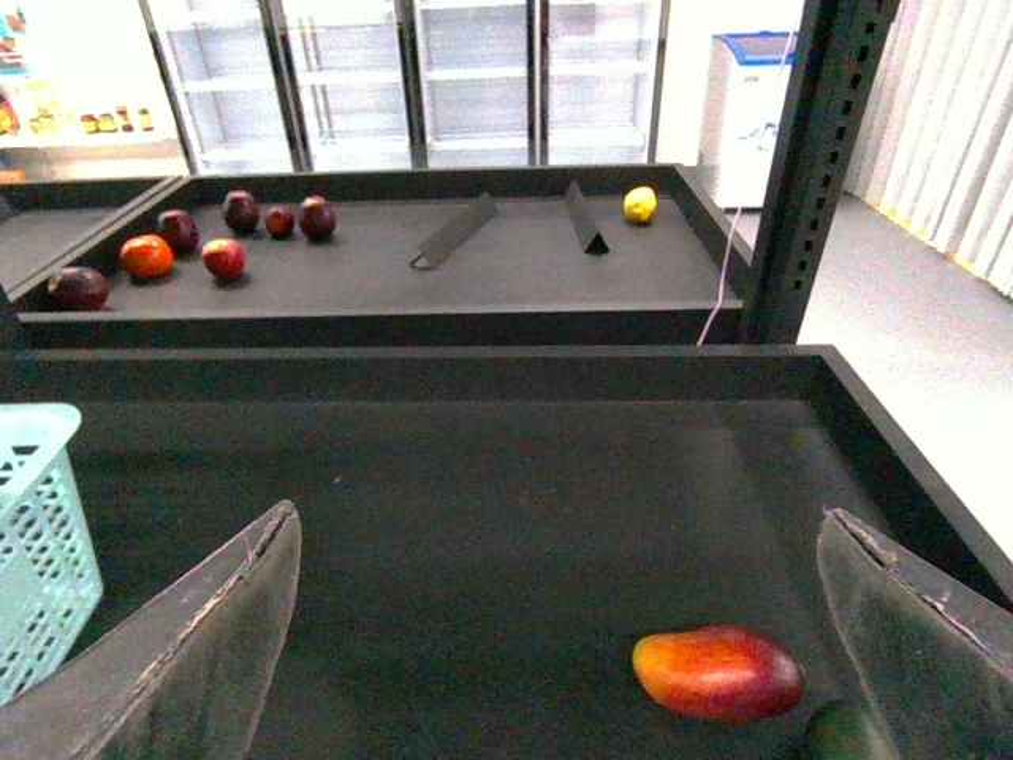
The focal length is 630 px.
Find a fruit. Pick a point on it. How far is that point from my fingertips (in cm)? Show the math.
Where the fingertips would meet: pixel (556, 529), depth ≈ 10.0 cm
Fruit: pixel (716, 670), depth ≈ 46.2 cm
Forward = object depth - fingertip depth = 46.2 - 10.0 = 36.2 cm
Right of the fingertips ≈ 14.7 cm
Down from the fingertips ≈ 18.6 cm
Total distance = sqrt(forward^2 + right^2 + down^2) = sqrt(36.2^2 + 14.7^2 + 18.6^2) = 43.3 cm
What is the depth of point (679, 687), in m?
0.463
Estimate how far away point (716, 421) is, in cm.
80.0
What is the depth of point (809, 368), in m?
0.812
